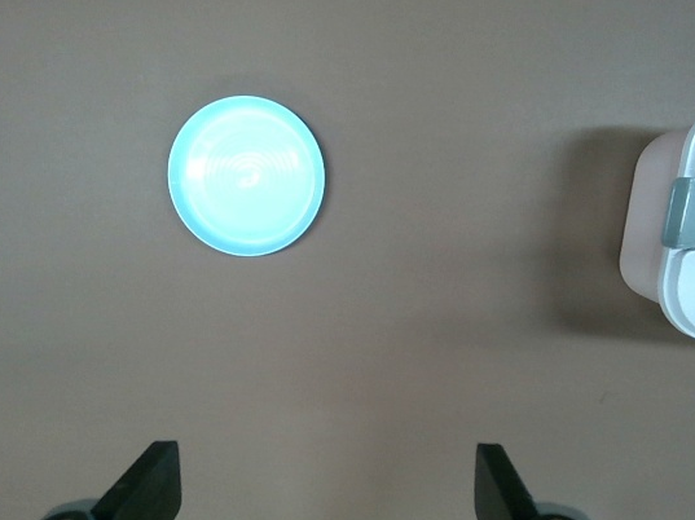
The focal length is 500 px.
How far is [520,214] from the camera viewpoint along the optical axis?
0.61 metres

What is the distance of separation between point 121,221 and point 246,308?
0.613 ft

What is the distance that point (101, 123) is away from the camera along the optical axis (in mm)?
611

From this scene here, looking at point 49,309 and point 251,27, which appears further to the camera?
point 49,309

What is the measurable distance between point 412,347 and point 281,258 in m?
0.20

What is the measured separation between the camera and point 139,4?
1.947 ft

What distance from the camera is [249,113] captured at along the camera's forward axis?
23.51 inches

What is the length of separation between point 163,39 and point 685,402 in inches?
31.18

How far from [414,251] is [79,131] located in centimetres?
43.0

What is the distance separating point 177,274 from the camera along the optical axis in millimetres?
632

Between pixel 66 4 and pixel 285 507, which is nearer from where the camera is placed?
pixel 66 4

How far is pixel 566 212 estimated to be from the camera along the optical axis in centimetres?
60.8

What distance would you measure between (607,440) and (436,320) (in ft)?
0.93

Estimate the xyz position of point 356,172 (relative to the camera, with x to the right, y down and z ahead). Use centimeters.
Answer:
(1.1, -10.5, 61.0)

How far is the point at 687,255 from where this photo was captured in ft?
1.50

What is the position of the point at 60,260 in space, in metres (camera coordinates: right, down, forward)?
(-0.360, 0.001, 0.634)

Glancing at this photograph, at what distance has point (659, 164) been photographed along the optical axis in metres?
0.53

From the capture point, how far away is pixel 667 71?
23.03 inches

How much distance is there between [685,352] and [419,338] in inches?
13.47

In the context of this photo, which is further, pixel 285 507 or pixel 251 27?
pixel 285 507

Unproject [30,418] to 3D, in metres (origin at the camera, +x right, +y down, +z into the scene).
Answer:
(-0.421, 0.211, 0.660)
